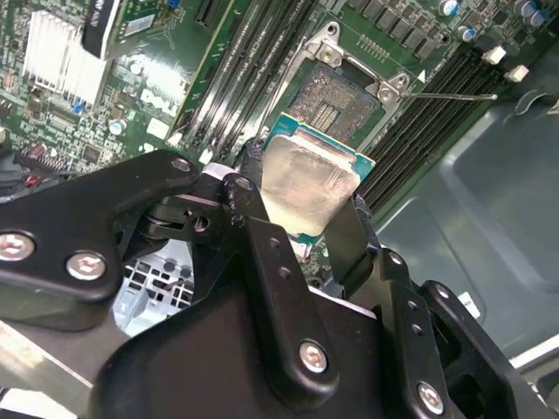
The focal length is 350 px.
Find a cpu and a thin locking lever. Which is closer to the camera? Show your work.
Cpu: pixel (314, 183), depth ≈ 14.5 cm
Thin locking lever: pixel (454, 97), depth ≈ 22.6 cm
Depths: 14.5 < 22.6
Closer: cpu
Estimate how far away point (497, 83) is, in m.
0.218
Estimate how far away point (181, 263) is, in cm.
33.9
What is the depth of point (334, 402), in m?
0.063
